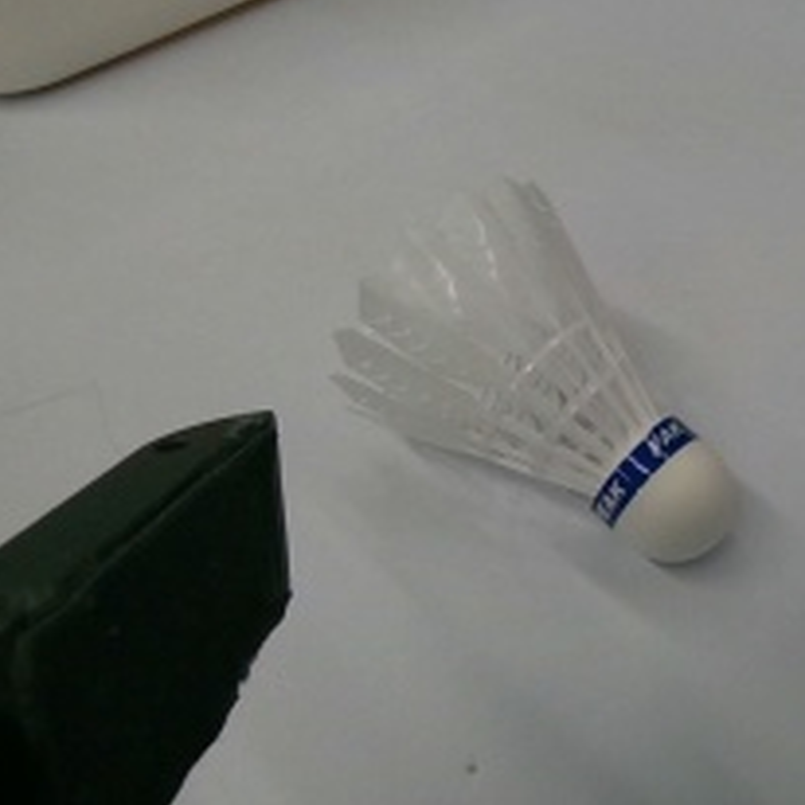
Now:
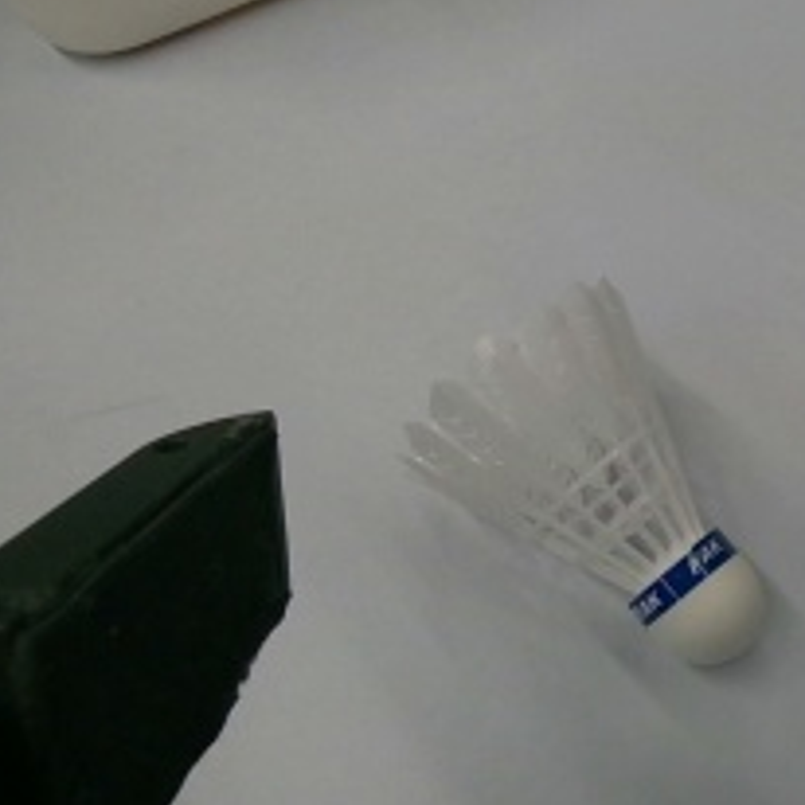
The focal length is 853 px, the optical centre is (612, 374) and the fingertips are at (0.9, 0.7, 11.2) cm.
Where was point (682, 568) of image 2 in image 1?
[642, 451]
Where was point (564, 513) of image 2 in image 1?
[512, 407]
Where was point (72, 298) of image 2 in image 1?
out of view
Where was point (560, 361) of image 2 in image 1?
[490, 247]
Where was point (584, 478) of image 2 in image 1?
[529, 366]
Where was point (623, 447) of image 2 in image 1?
[567, 333]
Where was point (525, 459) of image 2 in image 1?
[463, 351]
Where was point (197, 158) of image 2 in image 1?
[114, 174]
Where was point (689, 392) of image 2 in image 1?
[638, 318]
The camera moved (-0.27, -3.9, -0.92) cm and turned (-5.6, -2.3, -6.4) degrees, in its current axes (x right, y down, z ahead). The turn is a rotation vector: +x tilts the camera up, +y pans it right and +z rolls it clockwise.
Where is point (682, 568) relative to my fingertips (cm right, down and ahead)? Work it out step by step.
Match in image 1: (642, 451)
Lens distortion: small
Without the rotation = (642, 451) rotated by (5.6, 2.3, 6.4) degrees = (672, 372)
Parallax in y = 372 − 568 = -196 px
Pixels from centre = 372 − 374 = -2 px
Depth = (focal length × move down − pixels from centre × move ahead) ÷ parallax = (853 × (-3.9) − (-2) × (-0.92)) ÷ (-196) = (-3326.7 − 1.84) ÷ (-196) = -3328.54 ÷ (-196) = 17.0 cm
Right of the camera = (x − centre x) × depth ÷ focal length = (682 − 612) × 17.0 ÷ 853 = 1.4 cm
Down from the camera = (y − centre y) × depth ÷ focal length = (568 − 374) × 17.0 ÷ 853 = 3.9 cm
Offset = (right, down, depth) − fingertips = (1.4, 3.9, 17.0) − (0.9, 0.7, 11.2) = (0.5, 3.2, 5.8) cm
If I closed now, would that point be between the fingertips? no
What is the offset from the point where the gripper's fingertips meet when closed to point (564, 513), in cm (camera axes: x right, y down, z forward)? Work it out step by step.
Match in image 1: (512, 407)
Lens distortion: small
Without the rotation = (512, 407) rotated by (5.6, 2.3, 6.4) degrees = (548, 314)
Parallax in y = 314 − 513 = -199 px
Pixels from centre = 314 − 374 = -60 px
Depth = (focal length × move down − pixels from centre × move ahead) ÷ parallax = (853 × (-3.9) − (-60) × (-0.92)) ÷ (-199) = (-3326.7 − 55.2) ÷ (-199) = -3381.9 ÷ (-199) = 17.0 cm
Right of the camera = (x − centre x) × depth ÷ focal length = (564 − 612) × 17.0 ÷ 853 = -1.0 cm
Down from the camera = (y − centre y) × depth ÷ focal length = (513 − 374) × 17.0 ÷ 853 = 2.8 cm
Offset = (right, down, depth) − fingertips = (-1.0, 2.8, 17.0) − (0.9, 0.7, 11.2) = (-1.9, 2.1, 5.8) cm
If I closed now, would that point be between the fingertips? no
